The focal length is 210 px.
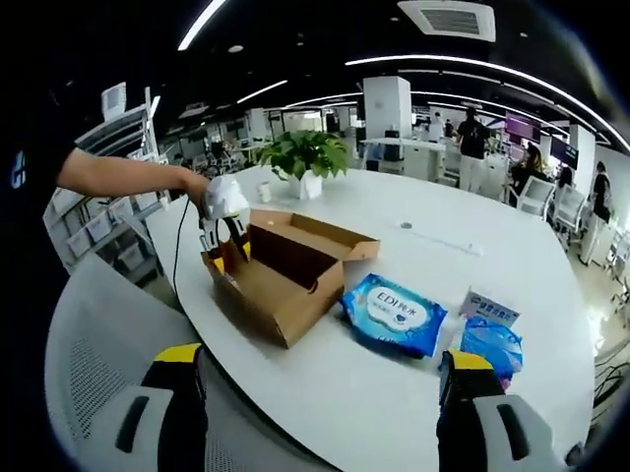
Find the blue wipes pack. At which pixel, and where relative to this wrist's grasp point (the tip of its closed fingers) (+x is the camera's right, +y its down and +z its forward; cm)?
[395, 315], offset (10.3, 4.4, 18.1)

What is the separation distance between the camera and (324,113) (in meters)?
5.371

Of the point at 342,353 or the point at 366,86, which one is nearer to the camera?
the point at 342,353

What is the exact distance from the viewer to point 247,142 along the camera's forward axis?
534.8cm

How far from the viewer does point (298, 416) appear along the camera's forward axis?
0.219 metres

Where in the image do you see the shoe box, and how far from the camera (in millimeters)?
[285,270], 474 millimeters

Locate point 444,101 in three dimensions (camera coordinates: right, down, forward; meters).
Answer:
(3.516, -4.410, 4.070)

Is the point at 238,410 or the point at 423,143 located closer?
the point at 238,410

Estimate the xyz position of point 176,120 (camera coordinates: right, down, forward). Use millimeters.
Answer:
(-4252, -3865, 3979)

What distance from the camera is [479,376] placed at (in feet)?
0.203

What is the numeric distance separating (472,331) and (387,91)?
5.768 meters

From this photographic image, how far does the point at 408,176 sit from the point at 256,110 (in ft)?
17.431

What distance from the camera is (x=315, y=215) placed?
71.8 cm

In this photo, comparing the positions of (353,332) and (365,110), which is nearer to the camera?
(353,332)

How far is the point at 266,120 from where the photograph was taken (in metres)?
5.556

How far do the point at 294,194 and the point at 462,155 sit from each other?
98.81 inches

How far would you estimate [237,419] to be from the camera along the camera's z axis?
7.79 inches

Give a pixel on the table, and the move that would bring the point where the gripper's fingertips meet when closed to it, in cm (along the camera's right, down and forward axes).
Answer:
[413,215], offset (30.0, -18.4, 53.4)

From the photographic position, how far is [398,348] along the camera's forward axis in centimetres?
27.2

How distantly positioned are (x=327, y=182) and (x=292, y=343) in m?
0.916
